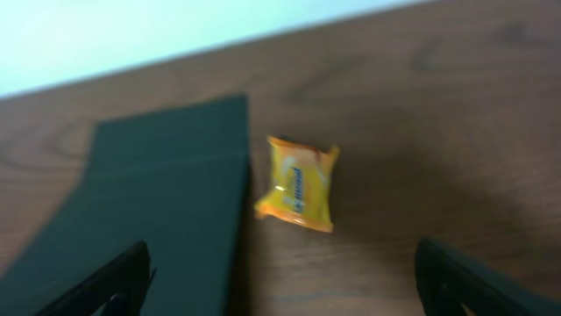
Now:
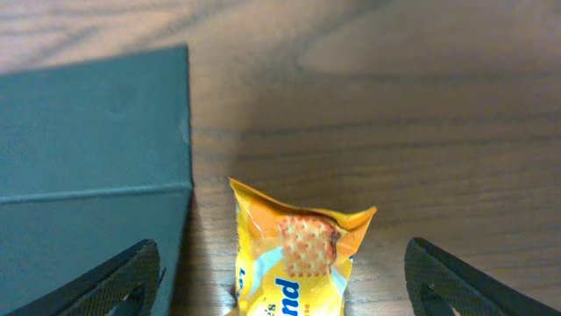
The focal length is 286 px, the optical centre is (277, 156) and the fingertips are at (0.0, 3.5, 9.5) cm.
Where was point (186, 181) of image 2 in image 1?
[244, 151]
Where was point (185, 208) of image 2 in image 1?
[244, 160]
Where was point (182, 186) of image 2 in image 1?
[242, 153]
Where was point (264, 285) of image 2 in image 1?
[286, 171]
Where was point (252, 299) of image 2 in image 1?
[280, 179]
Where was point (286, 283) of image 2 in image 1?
[296, 169]
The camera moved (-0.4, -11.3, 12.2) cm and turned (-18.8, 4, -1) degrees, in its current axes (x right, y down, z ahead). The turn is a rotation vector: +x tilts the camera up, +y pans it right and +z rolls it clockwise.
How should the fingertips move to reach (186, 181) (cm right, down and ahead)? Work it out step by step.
Same point in image 1: (244, 151)
Lens distortion: small
Corrected for the turn = (244, 151) rotated by (18.8, -4, 1) degrees = (222, 52)
Disparity in y = 52 - 181 = -129 px
Pixels from centre = 52 - 156 = -104 px
Depth = (focal length × move down - pixels from centre × move ahead) / disparity = (286 × (-11.3) - (-104) × 12.2) / (-129) = (-3231.8 - (-1268.8)) / (-129) = -1963 / (-129) = 15.2 cm
Right of the camera = (x - centre x) × depth / focal length = (186 - 277) × 15.2 / 286 = -4.8 cm
Down from the camera = (y - centre y) × depth / focal length = (181 - 156) × 15.2 / 286 = 1.3 cm
From the fingertips = (right, down, depth) - fingertips = (-4.8, 1.3, 15.2) - (0.0, 3.5, 9.5) = (-4.8, -2.2, 5.7) cm
Between the fingers? no
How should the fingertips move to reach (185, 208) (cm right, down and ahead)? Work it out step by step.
Same point in image 1: (244, 160)
Lens distortion: small
Corrected for the turn = (244, 160) rotated by (18.8, -4, 1) degrees = (222, 62)
Disparity in y = 62 - 208 = -146 px
Pixels from centre = 62 - 156 = -94 px
Depth = (focal length × move down - pixels from centre × move ahead) / disparity = (286 × (-11.3) - (-94) × 12.2) / (-146) = (-3231.8 - (-1146.8)) / (-146) = -2085 / (-146) = 14.3 cm
Right of the camera = (x - centre x) × depth / focal length = (185 - 277) × 14.3 / 286 = -4.6 cm
Down from the camera = (y - centre y) × depth / focal length = (208 - 156) × 14.3 / 286 = 2.6 cm
From the fingertips = (right, down, depth) - fingertips = (-4.6, 2.6, 14.3) - (0.0, 3.5, 9.5) = (-4.6, -0.9, 4.8) cm
Between the fingers? no
